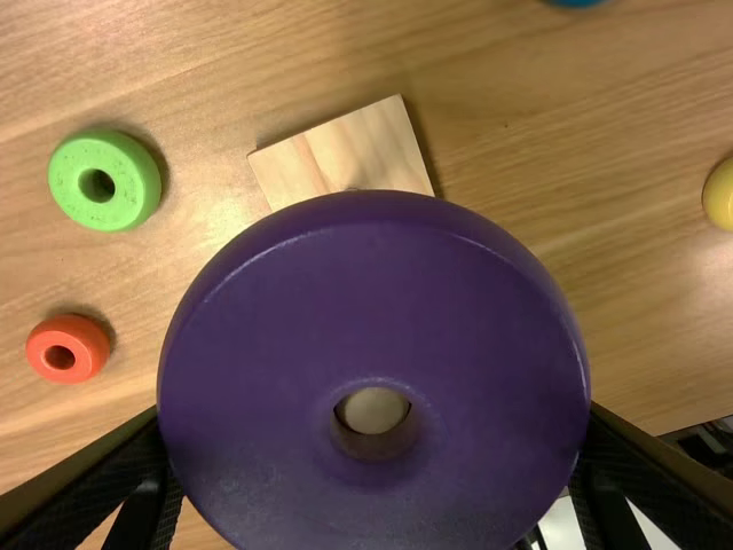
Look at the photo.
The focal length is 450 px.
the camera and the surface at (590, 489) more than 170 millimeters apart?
no
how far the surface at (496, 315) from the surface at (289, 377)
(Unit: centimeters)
around 4 centimeters
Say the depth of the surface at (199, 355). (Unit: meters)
around 0.07 meters
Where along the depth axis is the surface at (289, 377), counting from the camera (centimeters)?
around 8 centimeters
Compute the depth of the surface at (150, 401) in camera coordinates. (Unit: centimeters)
around 30 centimeters
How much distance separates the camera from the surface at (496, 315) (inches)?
around 3 inches
